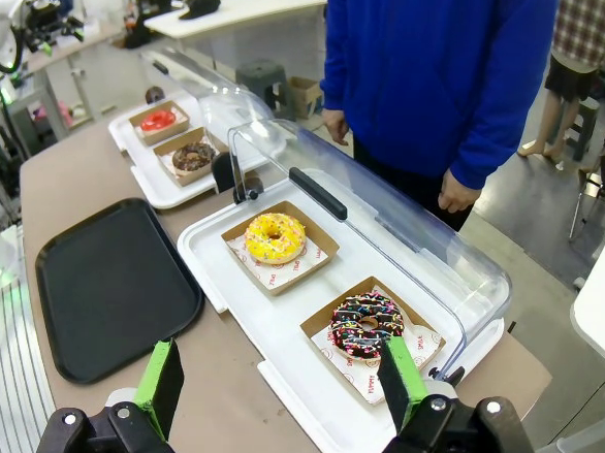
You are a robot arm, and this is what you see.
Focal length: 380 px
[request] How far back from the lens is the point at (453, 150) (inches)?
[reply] ~23.5 in
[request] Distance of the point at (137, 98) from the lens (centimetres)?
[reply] ~272.5 cm
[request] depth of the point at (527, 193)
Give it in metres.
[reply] ~1.769 m
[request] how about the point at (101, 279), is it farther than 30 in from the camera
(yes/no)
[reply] no
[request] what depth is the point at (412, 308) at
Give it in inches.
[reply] ~19.6 in
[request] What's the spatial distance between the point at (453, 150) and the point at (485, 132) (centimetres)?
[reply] ~8.3 cm
